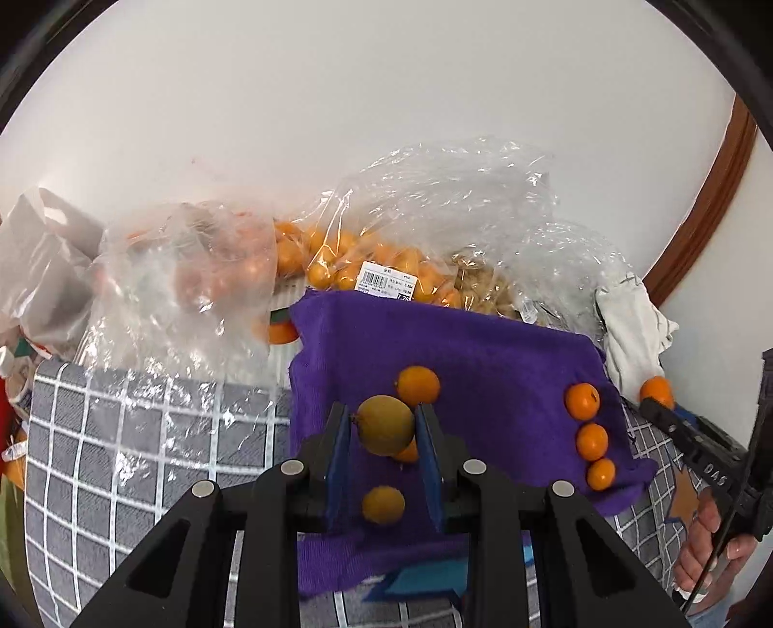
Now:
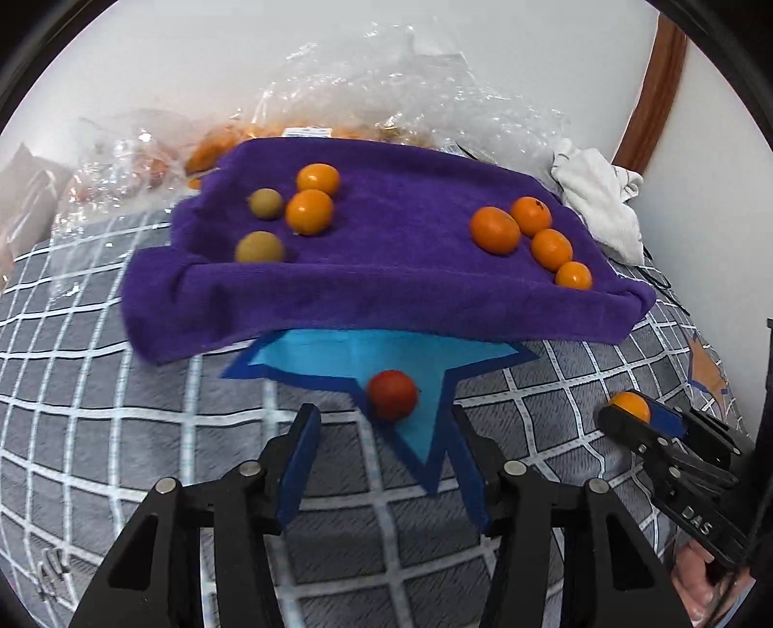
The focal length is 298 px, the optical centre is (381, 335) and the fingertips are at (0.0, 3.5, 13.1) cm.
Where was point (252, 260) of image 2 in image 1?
[380, 517]
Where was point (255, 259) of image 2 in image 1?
[383, 516]
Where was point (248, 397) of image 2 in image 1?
[386, 613]
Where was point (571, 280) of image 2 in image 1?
[599, 479]
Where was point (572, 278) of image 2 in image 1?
[601, 476]
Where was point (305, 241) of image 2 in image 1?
[413, 475]
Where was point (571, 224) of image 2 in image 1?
[612, 405]
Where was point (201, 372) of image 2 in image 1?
[345, 598]
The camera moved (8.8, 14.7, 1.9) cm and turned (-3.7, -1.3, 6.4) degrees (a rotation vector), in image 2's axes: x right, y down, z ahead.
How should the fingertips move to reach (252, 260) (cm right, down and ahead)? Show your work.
Match in image 1: (380, 517)
Lens distortion: too large to triangulate
Depth by eye ≈ 15.0 cm
Right of the camera ≈ -7.1 cm
Down from the camera ≈ -4.1 cm
Offset = (right, down, depth) - fingertips = (-7.1, -4.1, 15.0) - (0.0, 3.5, 13.1) = (-7.1, -7.6, 1.9) cm
Between the fingers? no
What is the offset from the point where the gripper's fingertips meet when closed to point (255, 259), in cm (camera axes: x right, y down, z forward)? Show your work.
Match in image 1: (383, 516)
Lens distortion: too large to triangulate
Depth by eye ≈ 15.0 cm
Right of the camera ≈ -6.9 cm
Down from the camera ≈ -4.2 cm
Offset = (right, down, depth) - fingertips = (-6.9, -4.2, 15.0) - (0.0, 3.5, 13.1) = (-6.9, -7.7, 1.9) cm
Between the fingers? no
